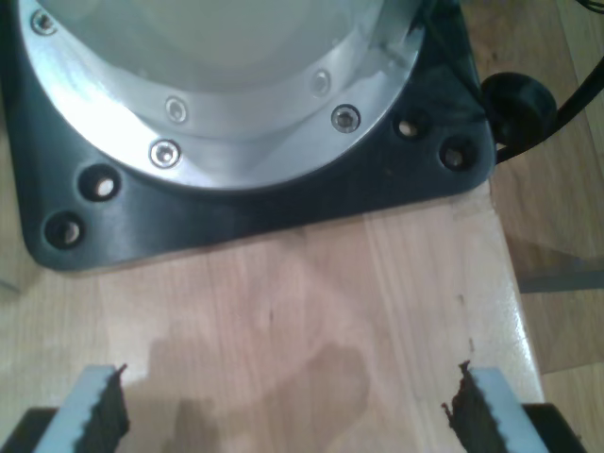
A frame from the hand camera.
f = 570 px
How far does the camera sit from the black base plate @ (283,203)?
178 millimeters
Estimate the distance that separates the spot at pixel (293,289) and the black base plate @ (283,203).
27 millimeters
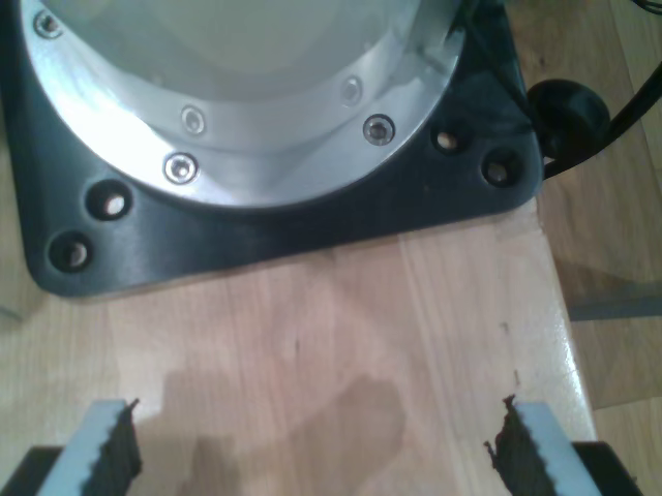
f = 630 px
How far does the camera sit from the wooden tabletop @ (340,342)?
178 millimeters
Estimate the distance that separates the wooden tabletop @ (340,342) and the spot at pixel (292,143).
57 millimeters
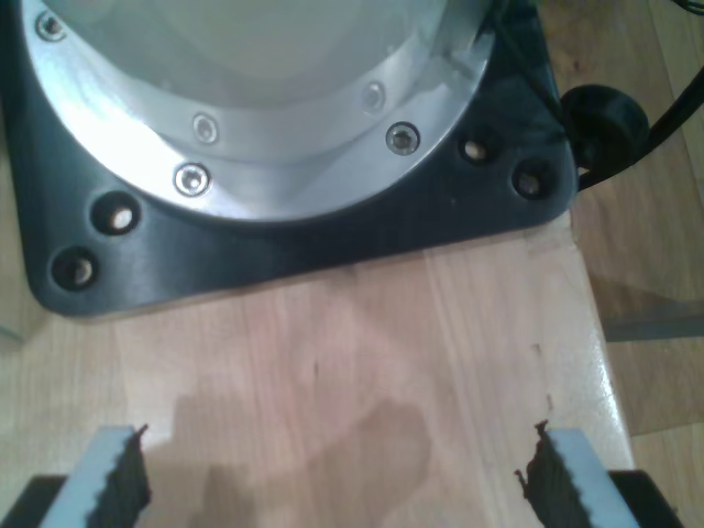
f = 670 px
How far does the camera sit from the spot at pixel (58,62)?
170 millimeters
Estimate the distance that separates the spot at pixel (284,31) and the spot at pixel (350,175).
53 millimeters
